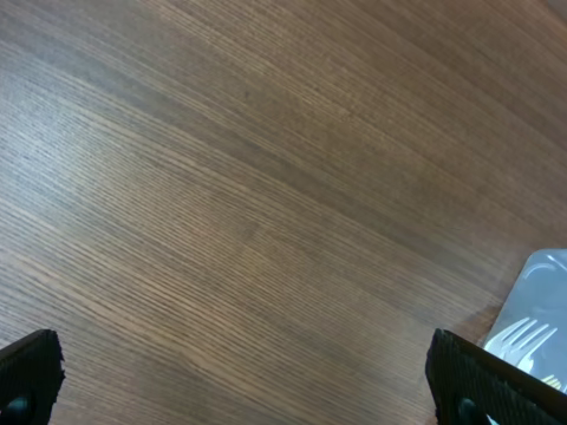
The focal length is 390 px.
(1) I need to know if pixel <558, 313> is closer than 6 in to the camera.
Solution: No
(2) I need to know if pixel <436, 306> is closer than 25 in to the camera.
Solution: Yes
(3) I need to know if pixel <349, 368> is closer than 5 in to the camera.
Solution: No
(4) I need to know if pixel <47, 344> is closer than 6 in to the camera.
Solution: Yes
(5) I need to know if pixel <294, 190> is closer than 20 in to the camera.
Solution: Yes
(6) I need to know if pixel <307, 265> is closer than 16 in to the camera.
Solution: Yes
